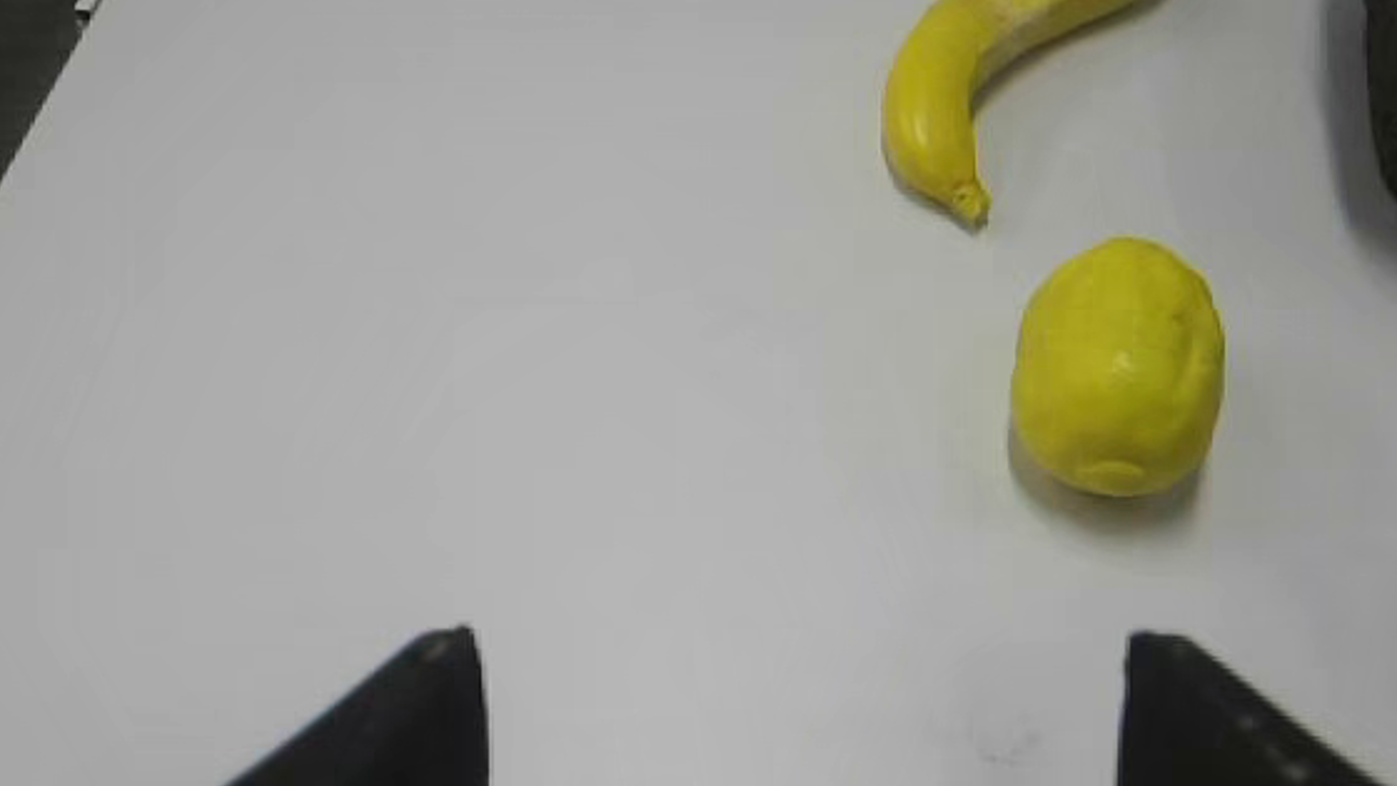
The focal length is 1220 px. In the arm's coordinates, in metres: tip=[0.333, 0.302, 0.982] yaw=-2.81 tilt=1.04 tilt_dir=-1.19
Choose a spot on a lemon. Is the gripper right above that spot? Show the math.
Lemon: pixel (1118, 368)
Going straight down, the gripper lands: below the image
Gap right in the image ~ 0.079 m
Gap up in the image ~ 0.161 m
Image right, in the arm's axes = (cos(yaw), sin(yaw)) = (cos(-2.81), sin(-2.81)) = (-0.946, -0.326)
Image up, in the arm's axes = (-sin(yaw), cos(yaw)) = (0.326, -0.946)
Move = gap right * image right + gap up * image up = 0.079 * (-0.946, -0.326) + 0.161 * (0.326, -0.946) = (-0.022, -0.178) m
Goal = tip + move = (0.333, 0.302) + (-0.022, -0.178) = (0.311, 0.124) m
Distance to move = sqrt((-0.022)**2 + (-0.178)**2) = 0.179 m
Lined up (within 0.02 m)? 0.179 >= 0.02, so no
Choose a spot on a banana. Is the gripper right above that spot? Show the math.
Banana: pixel (1004, 51)
Going straight down, the gripper lands: below the image
Gap right in the image ~ 0.070 m
Gap up in the image ~ 0.349 m
Image right, in the arm's axes = (cos(yaw), sin(yaw)) = (cos(-2.81), sin(-2.81)) = (-0.946, -0.326)
Image up, in the arm's axes = (-sin(yaw), cos(yaw)) = (0.326, -0.946)
Move = gap right * image right + gap up * image up = 0.070 * (-0.946, -0.326) + 0.349 * (0.326, -0.946) = (0.048, -0.353) m
Goal = tip + move = (0.333, 0.302) + (0.048, -0.353) = (0.381, -0.051) m
Distance to move = sqrt(0.048**2 + (-0.353)**2) = 0.356 m
Lined up (within 0.02 m)? 0.356 >= 0.02, so no
